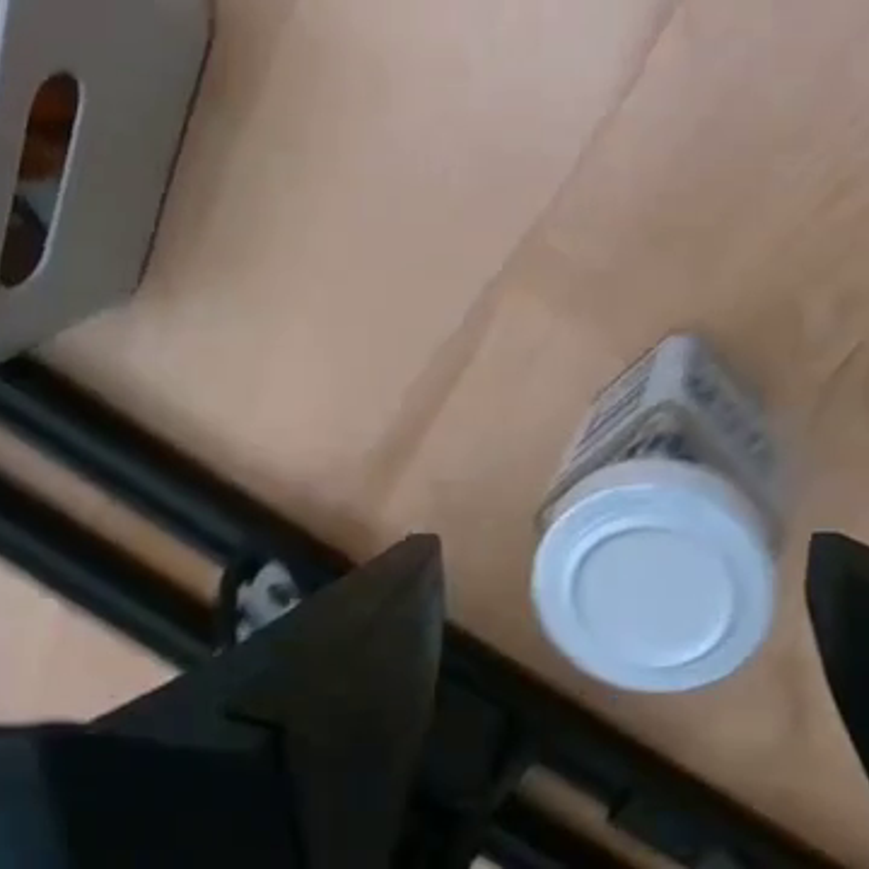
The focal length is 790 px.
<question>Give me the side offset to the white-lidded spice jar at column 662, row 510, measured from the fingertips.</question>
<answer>1 cm right.</answer>
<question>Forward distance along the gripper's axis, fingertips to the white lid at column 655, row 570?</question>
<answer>3 cm.</answer>
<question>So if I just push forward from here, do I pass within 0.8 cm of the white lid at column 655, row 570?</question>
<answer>No.</answer>
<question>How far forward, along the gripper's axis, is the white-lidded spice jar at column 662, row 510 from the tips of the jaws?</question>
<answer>3 cm.</answer>
